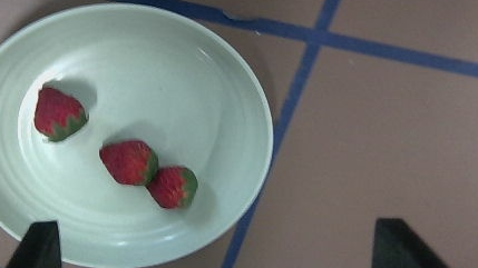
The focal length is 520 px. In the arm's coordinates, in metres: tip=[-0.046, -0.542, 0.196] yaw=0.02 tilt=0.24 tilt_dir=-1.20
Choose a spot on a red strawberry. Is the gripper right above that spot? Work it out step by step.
Red strawberry: pixel (130, 162)
Going straight down, the gripper lands at: (177, 49)
Error right in the picture ≈ -0.032 m
Error up in the picture ≈ -0.070 m
Picture right, in the arm's axes = (cos(yaw), sin(yaw)) = (cos(0.02), sin(0.02)) = (1.000, 0.020)
Picture up, in the arm's axes = (-sin(yaw), cos(yaw)) = (-0.020, 1.000)
Move = error right * picture right + error up * picture up = -0.032 * (1.000, 0.020) + (-0.070) * (-0.020, 1.000) = (-0.031, -0.071) m
New position = tip + move = (-0.046, -0.542) + (-0.031, -0.071) = (-0.077, -0.613) m
Length of the move = sqrt((-0.031)^2 + (-0.071)^2) = 0.077 m
Lined up (within 0.02 m)? 0.077 >= 0.02, so no
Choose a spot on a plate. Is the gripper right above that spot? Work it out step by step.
Plate: pixel (155, 79)
Going straight down, the gripper lands at: (177, 49)
Error right in the picture ≈ -0.014 m
Error up in the picture ≈ -0.022 m
Picture right, in the arm's axes = (cos(yaw), sin(yaw)) = (cos(0.02), sin(0.02)) = (1.000, 0.020)
Picture up, in the arm's axes = (-sin(yaw), cos(yaw)) = (-0.020, 1.000)
Move = error right * picture right + error up * picture up = -0.014 * (1.000, 0.020) + (-0.022) * (-0.020, 1.000) = (-0.014, -0.022) m
New position = tip + move = (-0.046, -0.542) + (-0.014, -0.022) = (-0.060, -0.564) m
Length of the move = sqrt((-0.014)^2 + (-0.022)^2) = 0.026 m
Lined up (within 0.02 m)? 0.026 >= 0.02, so no
